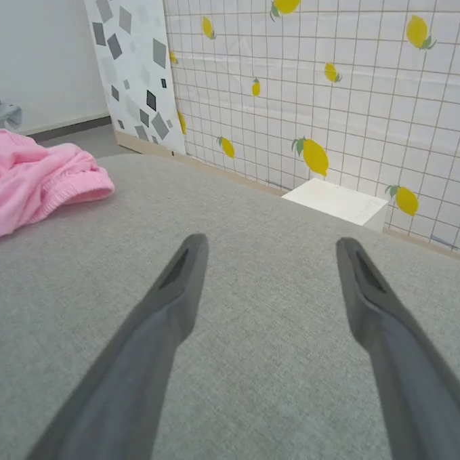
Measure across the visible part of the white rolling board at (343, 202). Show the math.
Actual span ≈ 22.9 cm
Opposite edges: (297, 187), (384, 216)
Apparent span = √((384 - 297)² + (216 - 187)²) = 92 px
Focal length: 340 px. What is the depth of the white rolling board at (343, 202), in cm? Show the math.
Distance = focal length × actual span / apparent span = 340 × 22.9 / 92 = 84.6 cm
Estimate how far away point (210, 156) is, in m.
1.20
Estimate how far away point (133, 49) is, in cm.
121.6
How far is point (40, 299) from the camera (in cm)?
22.8
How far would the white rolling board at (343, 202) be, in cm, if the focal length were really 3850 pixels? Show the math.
Distance = focal length × actual span / apparent span = 3850 × 22.9 / 92 = 958.3 cm
